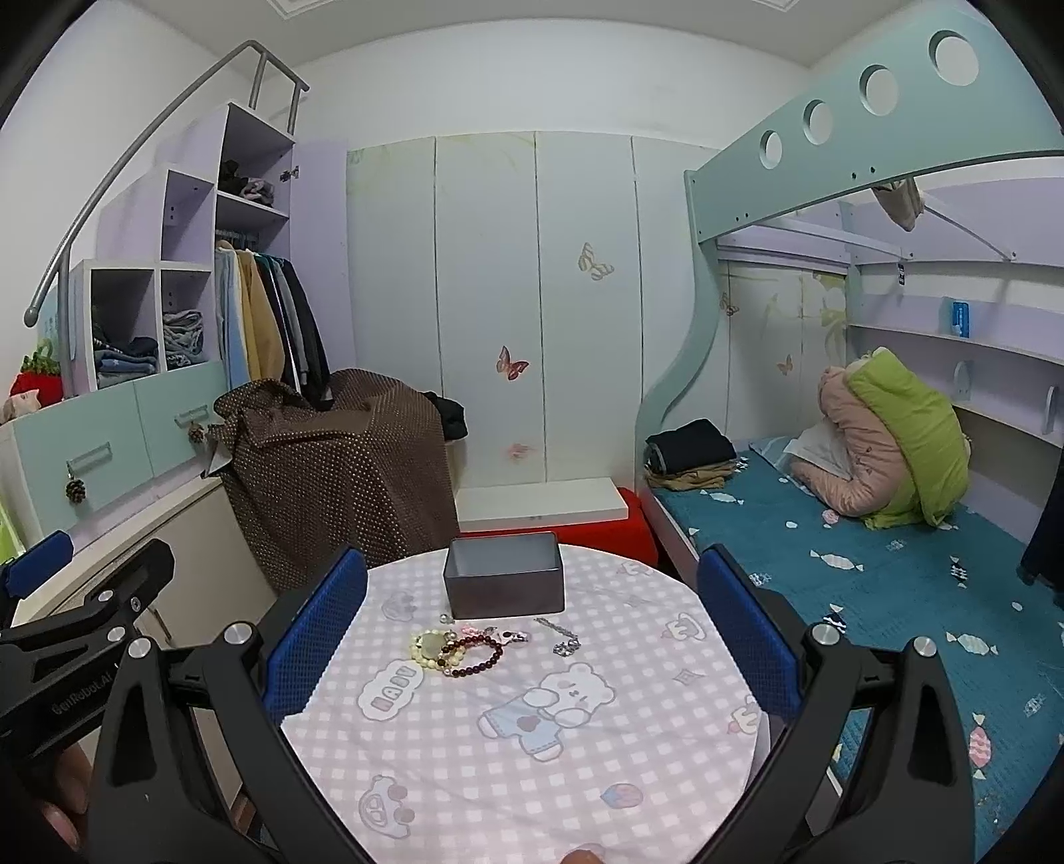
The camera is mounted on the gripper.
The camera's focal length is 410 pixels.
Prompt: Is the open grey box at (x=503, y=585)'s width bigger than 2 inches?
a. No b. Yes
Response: b.

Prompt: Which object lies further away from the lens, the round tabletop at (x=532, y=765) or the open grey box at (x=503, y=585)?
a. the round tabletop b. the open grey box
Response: b.

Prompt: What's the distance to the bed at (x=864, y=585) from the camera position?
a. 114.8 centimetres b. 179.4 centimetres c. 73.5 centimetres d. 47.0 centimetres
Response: c.

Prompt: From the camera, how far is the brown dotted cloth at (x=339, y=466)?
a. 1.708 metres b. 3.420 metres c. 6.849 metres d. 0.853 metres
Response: d.

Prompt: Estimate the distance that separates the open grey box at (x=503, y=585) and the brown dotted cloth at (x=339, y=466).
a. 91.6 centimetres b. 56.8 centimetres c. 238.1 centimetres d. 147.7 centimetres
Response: b.

